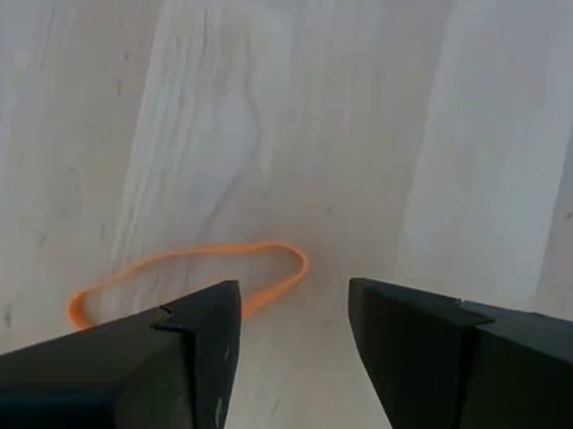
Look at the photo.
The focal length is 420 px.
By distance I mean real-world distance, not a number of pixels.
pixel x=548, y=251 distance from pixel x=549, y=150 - 32 millimetres
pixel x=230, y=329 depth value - 88 millimetres
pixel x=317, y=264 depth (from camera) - 135 millimetres
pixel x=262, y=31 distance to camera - 134 millimetres
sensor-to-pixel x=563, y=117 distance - 139 millimetres
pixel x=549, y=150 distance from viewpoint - 139 millimetres
